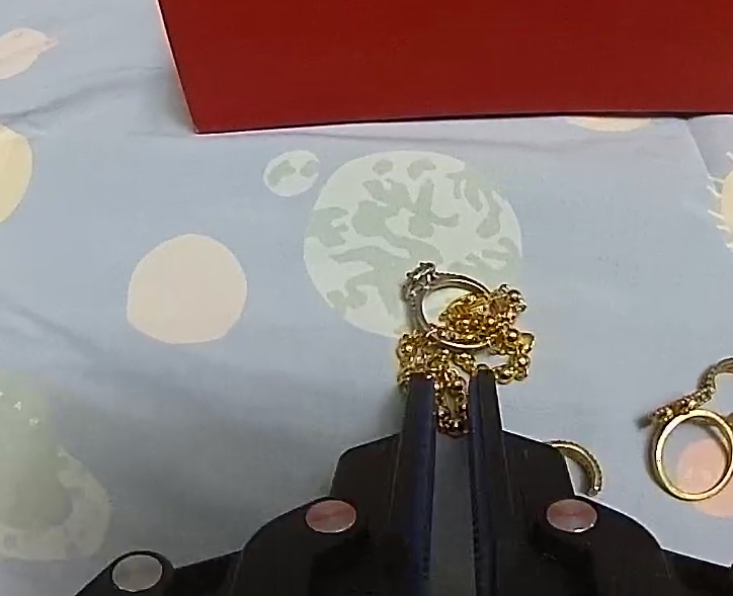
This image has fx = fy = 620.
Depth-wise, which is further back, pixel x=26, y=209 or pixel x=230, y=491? pixel x=26, y=209
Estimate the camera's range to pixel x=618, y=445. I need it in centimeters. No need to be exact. 12
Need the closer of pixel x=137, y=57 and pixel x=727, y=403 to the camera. pixel x=727, y=403
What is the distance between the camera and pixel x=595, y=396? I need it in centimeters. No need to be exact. 13
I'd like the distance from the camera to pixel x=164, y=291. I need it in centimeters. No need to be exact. 14
